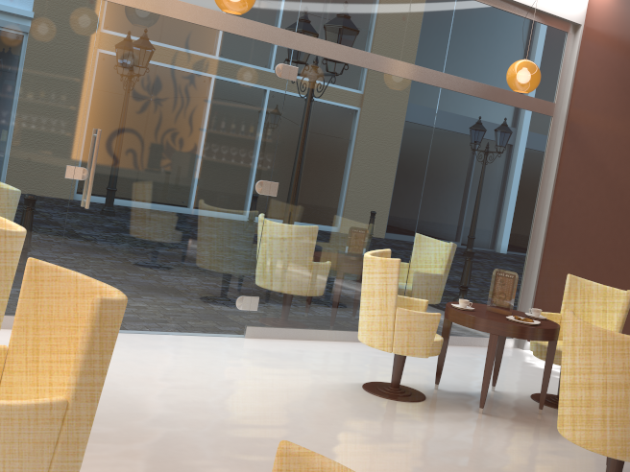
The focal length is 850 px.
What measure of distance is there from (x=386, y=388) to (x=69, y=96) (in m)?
3.17

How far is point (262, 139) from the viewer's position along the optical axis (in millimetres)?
7171

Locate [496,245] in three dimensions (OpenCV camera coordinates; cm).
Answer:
(188, 9, 871)

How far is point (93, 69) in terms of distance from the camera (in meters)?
6.38

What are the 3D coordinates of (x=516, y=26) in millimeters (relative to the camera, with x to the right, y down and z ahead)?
(2022, -2110, 8397)

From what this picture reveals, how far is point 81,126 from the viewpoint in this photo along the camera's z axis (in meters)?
6.40

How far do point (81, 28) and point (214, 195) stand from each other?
1.66 metres

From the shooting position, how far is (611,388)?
14.0ft

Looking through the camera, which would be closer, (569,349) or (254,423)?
(569,349)

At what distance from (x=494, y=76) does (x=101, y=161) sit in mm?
3993

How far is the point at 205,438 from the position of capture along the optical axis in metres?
4.68

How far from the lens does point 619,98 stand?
8271 millimetres

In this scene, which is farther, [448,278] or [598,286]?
[448,278]

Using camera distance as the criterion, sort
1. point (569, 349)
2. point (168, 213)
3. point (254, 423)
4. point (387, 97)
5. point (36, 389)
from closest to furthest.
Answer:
1. point (36, 389)
2. point (569, 349)
3. point (254, 423)
4. point (168, 213)
5. point (387, 97)

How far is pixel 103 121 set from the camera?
21.3 ft

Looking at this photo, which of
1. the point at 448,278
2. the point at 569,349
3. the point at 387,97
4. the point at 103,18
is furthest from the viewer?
the point at 448,278

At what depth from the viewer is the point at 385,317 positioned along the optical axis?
19.7 feet

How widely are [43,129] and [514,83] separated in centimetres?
384

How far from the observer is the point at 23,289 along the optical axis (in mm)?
3328

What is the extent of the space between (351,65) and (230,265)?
6.75ft

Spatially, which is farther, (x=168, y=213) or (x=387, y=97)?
(x=387, y=97)

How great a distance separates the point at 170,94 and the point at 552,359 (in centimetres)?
357

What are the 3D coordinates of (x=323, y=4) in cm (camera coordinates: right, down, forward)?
(7, -199, 726)
